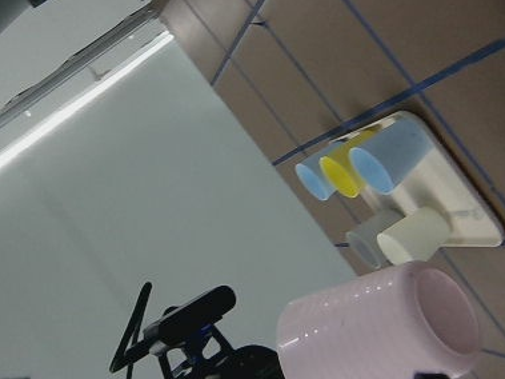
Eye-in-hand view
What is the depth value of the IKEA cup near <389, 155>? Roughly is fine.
79 centimetres
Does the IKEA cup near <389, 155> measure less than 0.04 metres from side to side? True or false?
false
